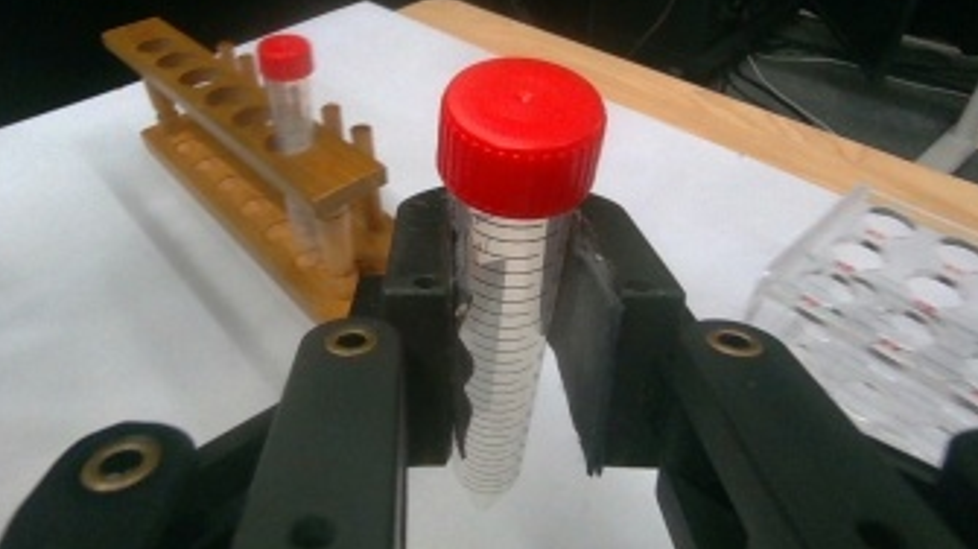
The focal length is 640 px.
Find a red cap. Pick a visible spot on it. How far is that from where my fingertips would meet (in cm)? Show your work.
Where the fingertips would meet: at (492, 246), depth ≈ 11.2 cm
Red cap: at (524, 115), depth ≈ 6.5 cm
Ahead = object depth - fingertip depth = 6.5 - 11.2 = -4.7 cm
Right of the fingertips ≈ -0.1 cm
Down from the fingertips ≈ -1.6 cm
Distance = √(ahead² + right² + down²) = √((-4.7)² + (-0.1)² + (-1.6)²) = 5.0 cm
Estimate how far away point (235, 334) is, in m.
0.302
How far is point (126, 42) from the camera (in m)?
0.372
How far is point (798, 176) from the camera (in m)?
0.407
